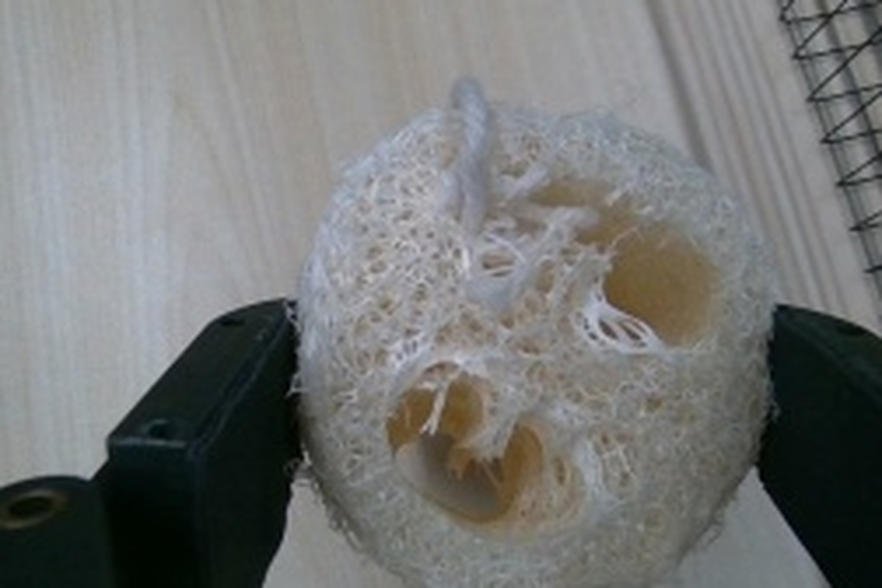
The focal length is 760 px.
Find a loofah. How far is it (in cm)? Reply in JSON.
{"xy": [540, 274], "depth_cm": 8.7}
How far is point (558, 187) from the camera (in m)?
0.090
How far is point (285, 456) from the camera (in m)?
0.090
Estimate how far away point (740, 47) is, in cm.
22.3
